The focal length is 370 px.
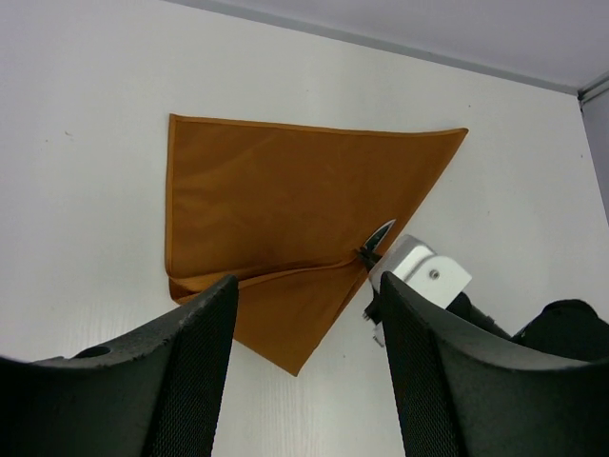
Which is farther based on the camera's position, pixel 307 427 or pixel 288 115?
pixel 288 115

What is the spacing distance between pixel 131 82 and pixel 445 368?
21.01 inches

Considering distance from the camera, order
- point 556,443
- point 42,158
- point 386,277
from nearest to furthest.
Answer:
point 556,443 → point 386,277 → point 42,158

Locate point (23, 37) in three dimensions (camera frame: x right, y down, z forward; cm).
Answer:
(-35.3, -23.8, 45.6)

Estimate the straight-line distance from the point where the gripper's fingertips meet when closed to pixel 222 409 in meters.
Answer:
0.343

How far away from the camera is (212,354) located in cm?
11.1

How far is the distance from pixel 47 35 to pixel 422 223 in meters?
0.565

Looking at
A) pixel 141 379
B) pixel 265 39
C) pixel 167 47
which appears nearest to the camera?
pixel 141 379

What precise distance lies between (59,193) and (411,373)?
458 mm

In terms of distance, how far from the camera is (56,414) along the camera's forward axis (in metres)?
0.050

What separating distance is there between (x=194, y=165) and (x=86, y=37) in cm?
22.0

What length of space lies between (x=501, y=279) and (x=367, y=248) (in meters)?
0.241

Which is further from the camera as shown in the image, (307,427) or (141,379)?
(307,427)

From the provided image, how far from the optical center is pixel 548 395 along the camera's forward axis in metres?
0.047

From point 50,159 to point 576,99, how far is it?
94.7 cm

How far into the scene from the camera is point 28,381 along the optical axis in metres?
0.044

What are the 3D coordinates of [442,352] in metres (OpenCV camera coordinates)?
(0.027, 0.025, 0.076)

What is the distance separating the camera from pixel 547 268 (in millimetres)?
630

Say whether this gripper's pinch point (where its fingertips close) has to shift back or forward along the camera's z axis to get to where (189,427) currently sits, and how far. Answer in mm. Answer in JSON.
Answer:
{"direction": "back", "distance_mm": 58}

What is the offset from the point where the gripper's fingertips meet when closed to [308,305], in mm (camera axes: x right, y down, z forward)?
(0, 78, 331)

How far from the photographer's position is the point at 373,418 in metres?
0.473

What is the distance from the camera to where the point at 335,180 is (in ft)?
1.772

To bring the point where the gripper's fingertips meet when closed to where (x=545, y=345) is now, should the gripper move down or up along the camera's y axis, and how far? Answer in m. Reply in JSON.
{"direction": "down", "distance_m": 0.045}

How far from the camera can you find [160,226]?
449 millimetres

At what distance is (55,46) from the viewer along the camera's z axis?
0.465 meters

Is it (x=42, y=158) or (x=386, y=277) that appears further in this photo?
(x=42, y=158)

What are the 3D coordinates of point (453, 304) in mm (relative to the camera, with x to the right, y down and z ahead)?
(110, 56, 284)
